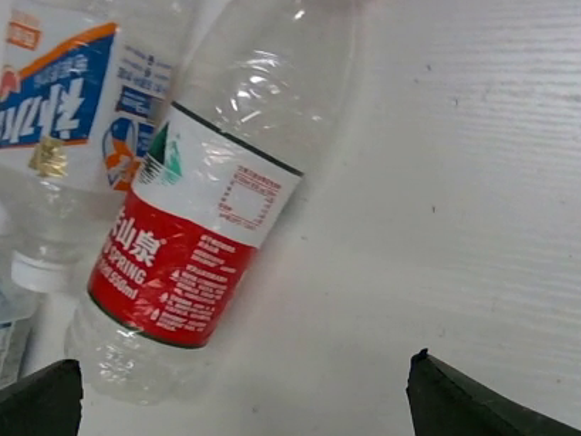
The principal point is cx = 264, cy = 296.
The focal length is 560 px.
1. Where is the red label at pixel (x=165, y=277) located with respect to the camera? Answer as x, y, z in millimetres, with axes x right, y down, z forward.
-40, -8, 226
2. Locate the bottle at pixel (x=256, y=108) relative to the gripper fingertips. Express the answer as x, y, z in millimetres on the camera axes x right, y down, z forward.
2, -91, 66
